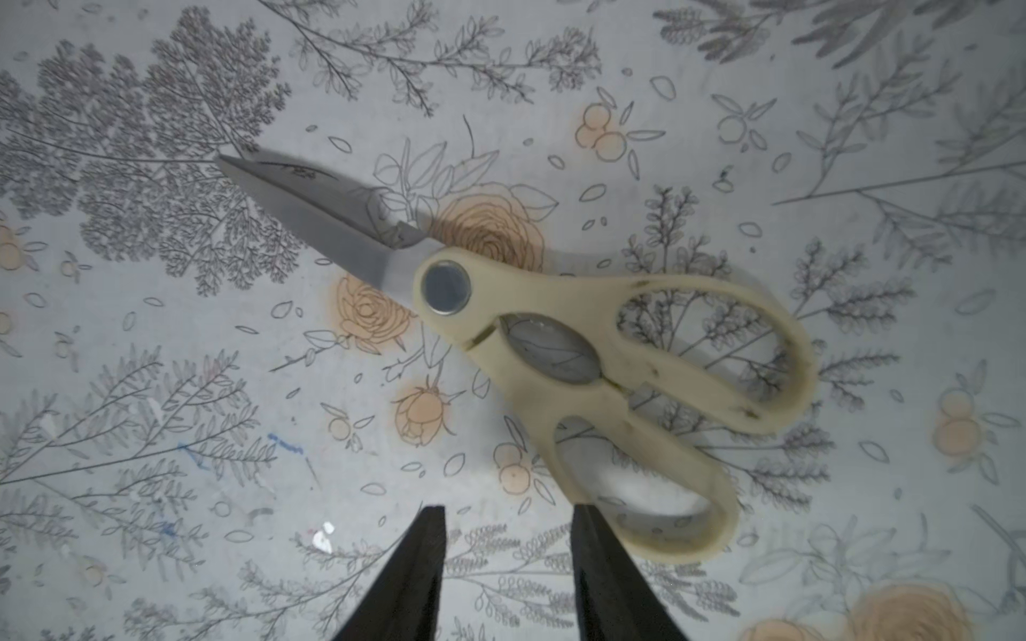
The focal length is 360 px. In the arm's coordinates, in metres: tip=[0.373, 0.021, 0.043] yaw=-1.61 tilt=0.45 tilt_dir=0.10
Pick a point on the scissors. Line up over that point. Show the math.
Scissors: pixel (461, 290)
Where the gripper would land: (515, 476)
Error right in the image ≈ -0.017 m
Error up in the image ≈ 0.058 m
Image right, in the arm's axes = (cos(yaw), sin(yaw)) = (cos(-1.61), sin(-1.61)) = (-0.039, -0.999)
Image up, in the arm's axes = (-sin(yaw), cos(yaw)) = (0.999, -0.039)
Move = error right × image right + error up × image up = -0.017 × (-0.039, -0.999) + 0.058 × (0.999, -0.039) = (0.059, 0.015) m
Target = tip + move = (0.373, 0.021) + (0.059, 0.015) = (0.432, 0.036) m
Distance to move = √(0.059² + 0.015²) = 0.061 m
Lined up already (within 0.02 m)? 0.061 ≥ 0.02, so no
